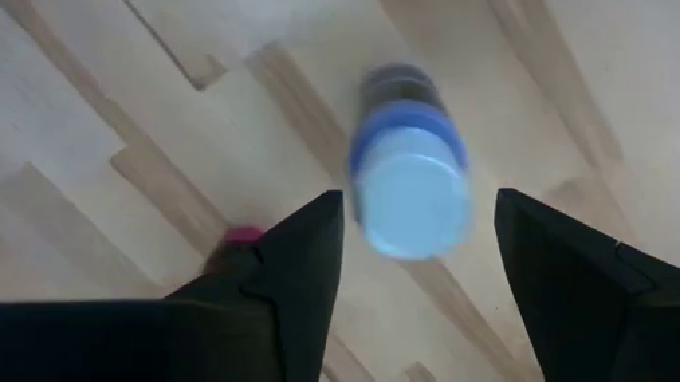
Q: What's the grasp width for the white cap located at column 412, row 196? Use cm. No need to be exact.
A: Approximately 3 centimeters.
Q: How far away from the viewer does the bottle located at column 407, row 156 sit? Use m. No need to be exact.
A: Approximately 0.10 meters.
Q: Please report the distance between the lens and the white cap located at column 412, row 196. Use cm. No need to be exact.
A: Approximately 10 centimeters.
